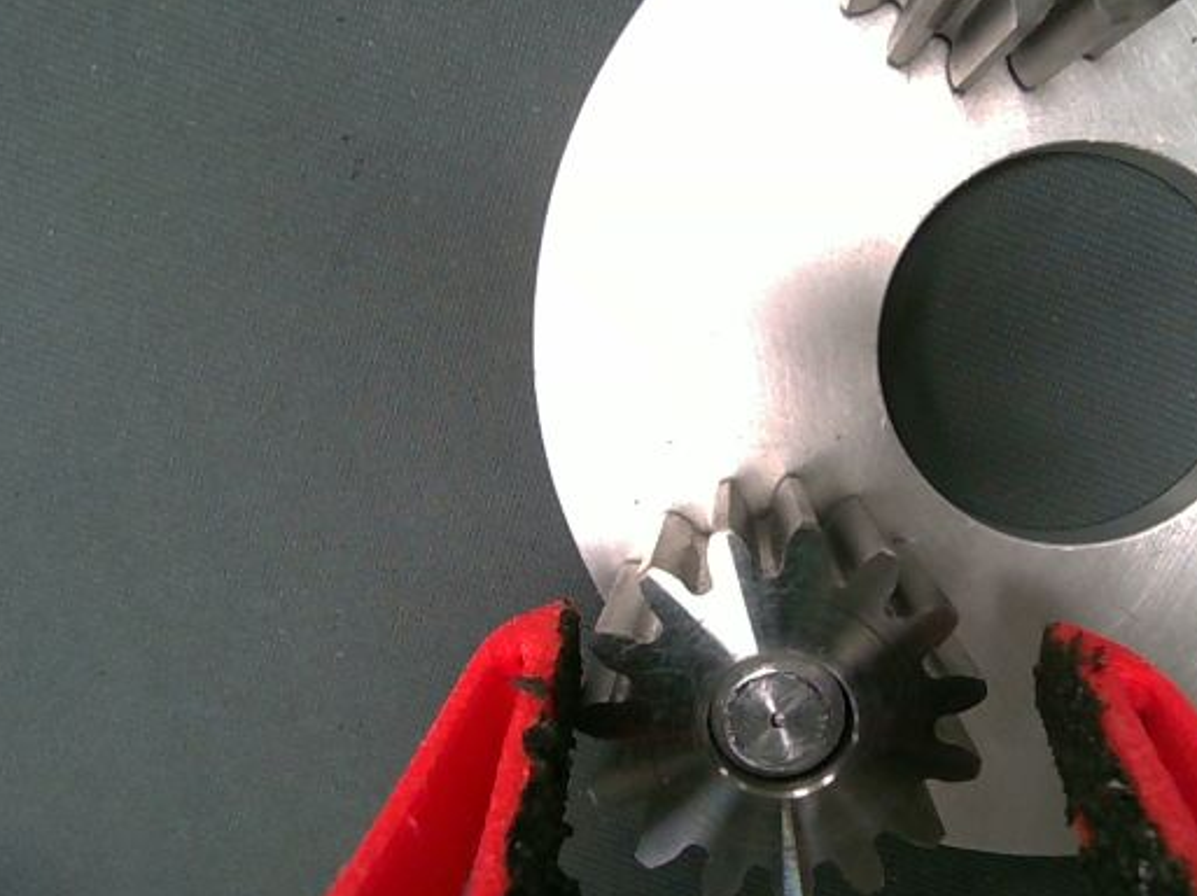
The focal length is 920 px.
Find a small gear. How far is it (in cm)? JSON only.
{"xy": [785, 687], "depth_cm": 8.7}
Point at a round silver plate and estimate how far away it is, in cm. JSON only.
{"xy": [752, 169], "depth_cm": 11.0}
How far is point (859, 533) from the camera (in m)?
0.099
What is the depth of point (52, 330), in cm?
12.9
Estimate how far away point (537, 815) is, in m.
0.070
